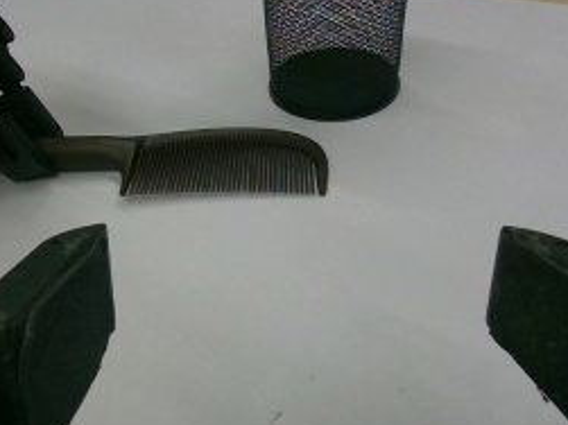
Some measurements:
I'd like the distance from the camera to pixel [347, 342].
It's roughly 0.190 m from the lens.
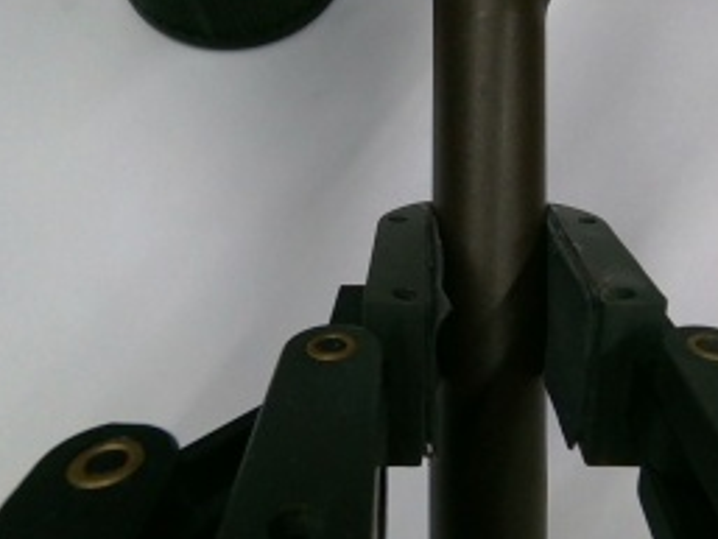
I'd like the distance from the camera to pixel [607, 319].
It's roughly 0.070 m from the lens.
